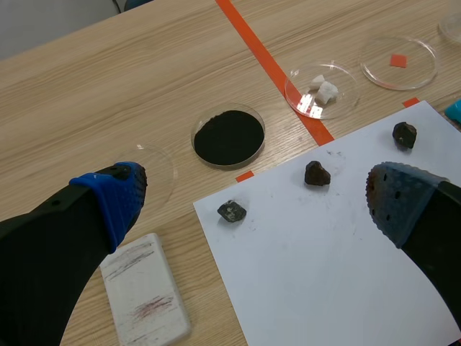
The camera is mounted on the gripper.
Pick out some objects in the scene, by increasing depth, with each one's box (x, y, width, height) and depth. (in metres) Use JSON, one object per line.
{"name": "blue plastic object", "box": [366, 162, 81, 87], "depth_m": 0.091}
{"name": "blue plastic object", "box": [69, 162, 78, 91], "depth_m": 0.095}
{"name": "white paper sheet", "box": [194, 102, 267, 244], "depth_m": 0.270}
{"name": "dark rock", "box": [218, 200, 28, 23], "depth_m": 0.279}
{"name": "dark rock", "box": [305, 161, 26, 25], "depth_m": 0.286}
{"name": "dark rock", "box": [393, 122, 24, 26], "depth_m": 0.297}
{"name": "small red square", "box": [236, 171, 18, 11], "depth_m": 0.316}
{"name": "petri dish", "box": [115, 144, 61, 66], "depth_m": 0.332}
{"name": "small red square", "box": [403, 97, 17, 10], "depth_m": 0.333}
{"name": "black powder", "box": [194, 110, 70, 55], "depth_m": 0.337}
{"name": "white chunk", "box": [315, 81, 24, 24], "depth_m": 0.337}
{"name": "white chunk", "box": [310, 75, 15, 15], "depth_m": 0.349}
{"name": "petri dish", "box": [284, 61, 75, 58], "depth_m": 0.358}
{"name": "petri dish", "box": [359, 37, 79, 53], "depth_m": 0.363}
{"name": "small red square", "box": [390, 54, 18, 14], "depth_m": 0.364}

